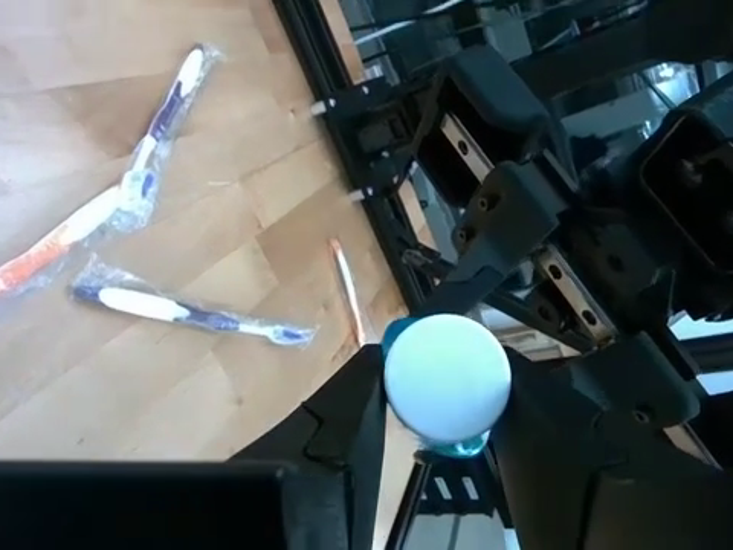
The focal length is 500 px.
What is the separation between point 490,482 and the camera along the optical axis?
2.419ft

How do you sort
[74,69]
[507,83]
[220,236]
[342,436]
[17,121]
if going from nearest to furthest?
[342,436], [507,83], [17,121], [74,69], [220,236]

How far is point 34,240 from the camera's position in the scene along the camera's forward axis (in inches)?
10.67

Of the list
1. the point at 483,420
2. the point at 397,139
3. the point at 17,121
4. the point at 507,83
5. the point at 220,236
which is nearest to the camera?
the point at 483,420

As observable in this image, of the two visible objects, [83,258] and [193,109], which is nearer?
[83,258]

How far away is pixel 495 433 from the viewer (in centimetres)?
9.1

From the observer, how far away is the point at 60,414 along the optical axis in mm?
262

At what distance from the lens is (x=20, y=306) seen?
25.8 centimetres

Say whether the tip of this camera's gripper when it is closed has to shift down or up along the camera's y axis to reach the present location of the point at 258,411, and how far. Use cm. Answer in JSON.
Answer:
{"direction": "down", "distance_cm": 8.6}

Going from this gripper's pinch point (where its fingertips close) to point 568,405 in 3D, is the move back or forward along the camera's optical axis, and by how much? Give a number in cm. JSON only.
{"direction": "back", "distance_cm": 3.4}

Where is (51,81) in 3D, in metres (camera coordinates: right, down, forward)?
(-0.187, -0.114, 0.300)

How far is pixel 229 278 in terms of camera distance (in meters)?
0.391

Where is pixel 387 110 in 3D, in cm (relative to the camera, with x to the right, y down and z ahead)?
(2.4, -18.6, 56.2)

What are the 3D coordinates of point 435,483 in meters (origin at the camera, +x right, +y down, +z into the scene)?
(0.111, 0.332, 0.777)

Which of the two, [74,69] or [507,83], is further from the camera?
[74,69]

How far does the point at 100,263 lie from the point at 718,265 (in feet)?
1.008

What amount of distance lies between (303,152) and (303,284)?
14.8cm

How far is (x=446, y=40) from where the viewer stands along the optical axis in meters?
0.876

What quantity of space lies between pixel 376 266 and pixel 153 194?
1.015 ft

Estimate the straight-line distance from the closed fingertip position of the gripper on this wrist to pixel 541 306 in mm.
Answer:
89

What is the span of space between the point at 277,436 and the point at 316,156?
1.658 ft

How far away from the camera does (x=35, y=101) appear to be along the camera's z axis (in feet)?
0.948

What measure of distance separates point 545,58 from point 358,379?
0.477 metres

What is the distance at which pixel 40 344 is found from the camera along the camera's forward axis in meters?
0.262

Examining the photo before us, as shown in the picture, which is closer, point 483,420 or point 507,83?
point 483,420

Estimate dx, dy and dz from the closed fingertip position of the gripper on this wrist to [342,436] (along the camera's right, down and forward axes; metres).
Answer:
(-0.018, 0.001, -0.043)

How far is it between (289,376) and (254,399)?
0.047 metres
